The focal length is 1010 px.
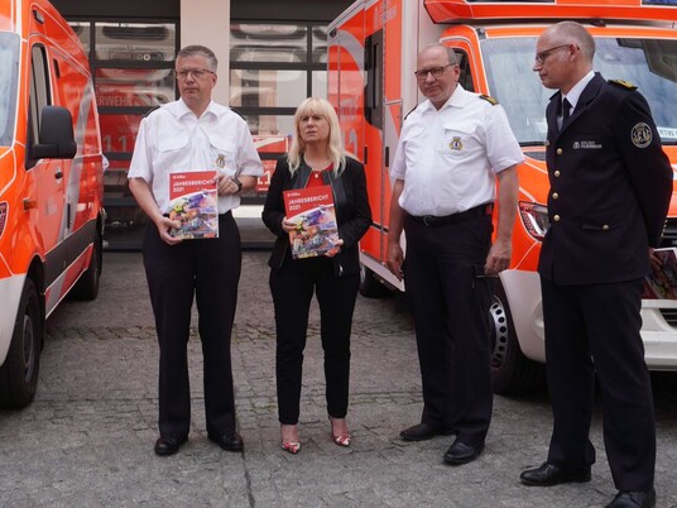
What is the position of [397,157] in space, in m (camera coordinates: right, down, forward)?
(0.29, -0.48, 5.04)

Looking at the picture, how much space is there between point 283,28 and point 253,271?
3.78 m

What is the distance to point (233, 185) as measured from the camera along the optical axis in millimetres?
4587

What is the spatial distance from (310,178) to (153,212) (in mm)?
733

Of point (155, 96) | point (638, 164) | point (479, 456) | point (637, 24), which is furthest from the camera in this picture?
point (155, 96)

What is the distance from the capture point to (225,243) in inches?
183

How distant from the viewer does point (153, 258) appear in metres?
4.61

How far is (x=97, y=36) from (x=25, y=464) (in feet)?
30.3

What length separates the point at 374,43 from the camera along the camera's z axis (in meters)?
7.75

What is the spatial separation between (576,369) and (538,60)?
1.32m

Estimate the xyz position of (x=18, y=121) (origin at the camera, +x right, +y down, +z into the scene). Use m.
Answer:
(-1.73, -0.71, 5.33)

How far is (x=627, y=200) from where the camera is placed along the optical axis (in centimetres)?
405

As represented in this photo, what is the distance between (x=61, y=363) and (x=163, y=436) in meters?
2.06

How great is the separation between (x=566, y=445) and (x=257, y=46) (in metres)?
9.70

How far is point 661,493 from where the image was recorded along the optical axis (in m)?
4.37

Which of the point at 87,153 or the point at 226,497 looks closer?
the point at 226,497

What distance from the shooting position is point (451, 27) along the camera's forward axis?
663 cm

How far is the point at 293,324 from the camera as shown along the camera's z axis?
469 cm

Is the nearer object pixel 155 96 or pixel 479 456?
pixel 479 456

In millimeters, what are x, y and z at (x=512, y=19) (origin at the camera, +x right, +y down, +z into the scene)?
(1121, -1518, 6552)

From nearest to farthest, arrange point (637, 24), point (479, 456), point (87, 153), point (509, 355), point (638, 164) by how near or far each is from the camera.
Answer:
point (638, 164)
point (479, 456)
point (509, 355)
point (637, 24)
point (87, 153)

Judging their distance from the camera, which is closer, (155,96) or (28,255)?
(28,255)

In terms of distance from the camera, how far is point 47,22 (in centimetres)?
668
